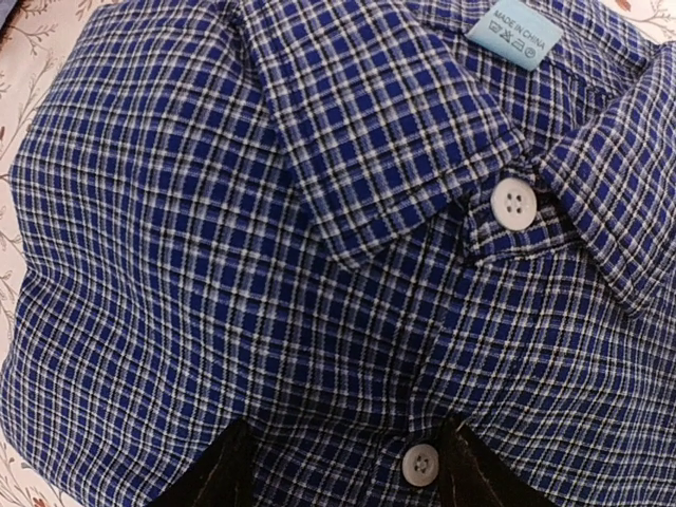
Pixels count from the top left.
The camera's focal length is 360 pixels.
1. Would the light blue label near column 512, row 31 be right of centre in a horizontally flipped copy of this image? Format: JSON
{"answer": "no"}
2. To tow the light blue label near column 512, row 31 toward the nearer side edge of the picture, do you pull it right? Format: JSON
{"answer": "yes"}
